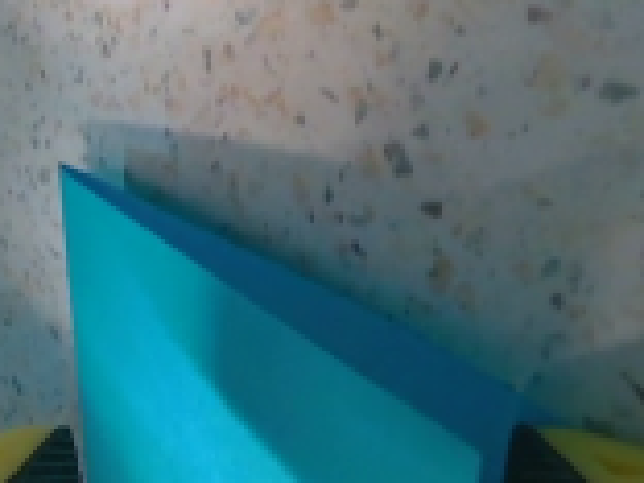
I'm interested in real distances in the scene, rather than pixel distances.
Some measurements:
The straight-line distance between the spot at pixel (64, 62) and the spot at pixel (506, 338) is 9.3 cm.
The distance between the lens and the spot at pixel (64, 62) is 13.5 cm.
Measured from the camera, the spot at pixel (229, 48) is 11.0 cm away.
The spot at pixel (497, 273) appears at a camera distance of 9.3 cm.
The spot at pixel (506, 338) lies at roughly 9.5 cm from the camera.
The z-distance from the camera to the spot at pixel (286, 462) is 10.4 cm.
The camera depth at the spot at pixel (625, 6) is 7.6 cm.
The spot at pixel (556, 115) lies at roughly 8.3 cm from the camera.
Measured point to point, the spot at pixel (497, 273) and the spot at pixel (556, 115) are 2.1 cm apart.
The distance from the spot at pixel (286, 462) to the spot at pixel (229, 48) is 6.0 cm.
